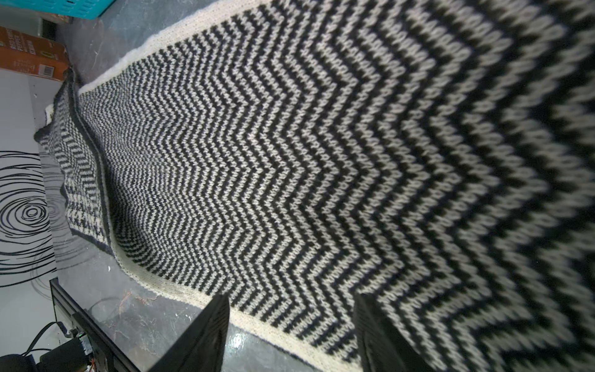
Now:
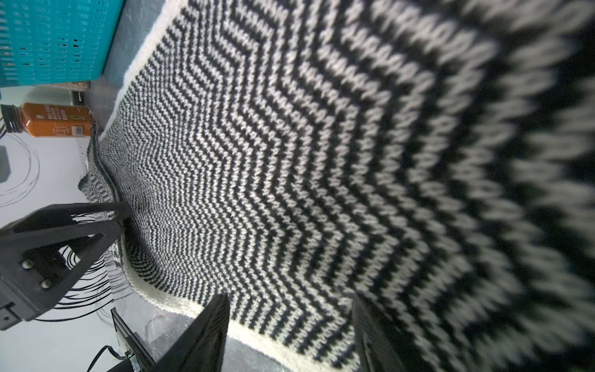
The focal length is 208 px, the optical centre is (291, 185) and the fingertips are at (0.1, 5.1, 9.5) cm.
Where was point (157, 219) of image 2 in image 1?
[161, 200]
